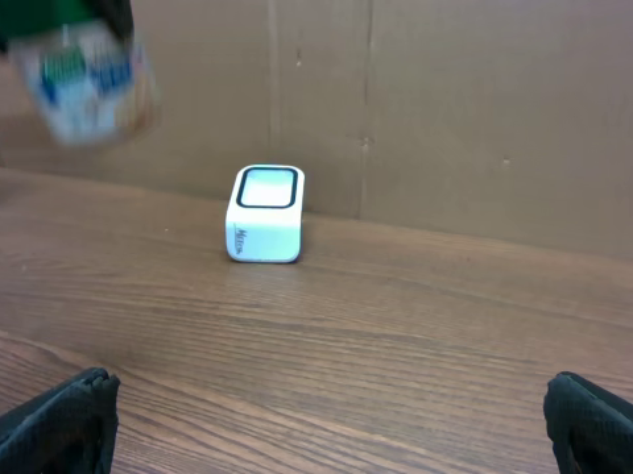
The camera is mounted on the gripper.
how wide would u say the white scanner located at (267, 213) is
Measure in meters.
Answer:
0.089 meters
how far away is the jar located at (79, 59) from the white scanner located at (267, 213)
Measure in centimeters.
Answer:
30.1 centimeters
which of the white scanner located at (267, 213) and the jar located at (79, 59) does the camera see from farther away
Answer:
The white scanner
